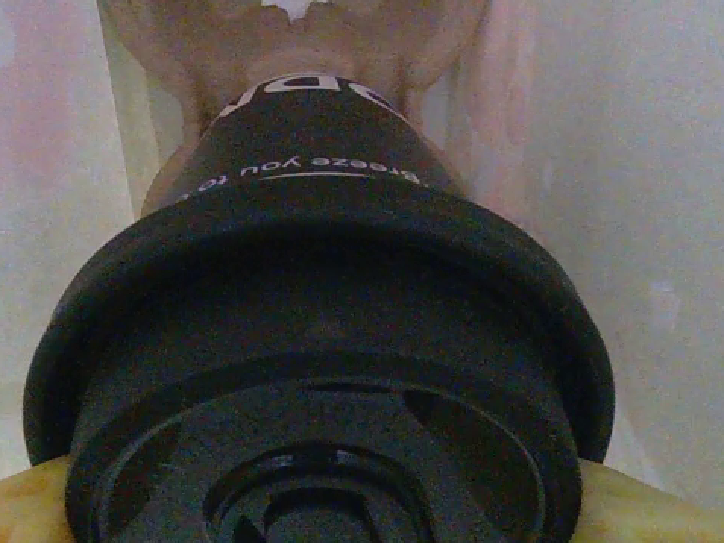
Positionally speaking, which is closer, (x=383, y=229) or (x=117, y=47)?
(x=383, y=229)

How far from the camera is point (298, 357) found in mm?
64

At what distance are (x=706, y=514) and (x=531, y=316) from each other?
0.106 feet

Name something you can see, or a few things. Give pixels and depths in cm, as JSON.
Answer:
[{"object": "lidded coffee cup", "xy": [321, 313], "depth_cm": 6.7}]

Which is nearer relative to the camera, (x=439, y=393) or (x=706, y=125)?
(x=439, y=393)

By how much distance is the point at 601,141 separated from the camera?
0.230 meters

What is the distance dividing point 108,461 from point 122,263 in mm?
25

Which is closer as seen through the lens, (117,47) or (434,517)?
(434,517)

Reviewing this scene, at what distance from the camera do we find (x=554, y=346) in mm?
88

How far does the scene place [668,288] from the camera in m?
0.256

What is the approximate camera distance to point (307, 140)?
108mm

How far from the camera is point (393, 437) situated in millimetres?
73

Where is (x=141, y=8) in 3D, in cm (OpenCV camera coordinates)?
(-7.0, -8.3, 18.5)

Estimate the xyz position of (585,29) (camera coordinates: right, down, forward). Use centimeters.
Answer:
(7.6, -8.3, 21.2)

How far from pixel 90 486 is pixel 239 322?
28mm

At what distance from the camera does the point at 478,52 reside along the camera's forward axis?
0.682 ft

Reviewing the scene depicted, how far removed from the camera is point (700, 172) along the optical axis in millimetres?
242

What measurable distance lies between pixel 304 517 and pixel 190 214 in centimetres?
4.2
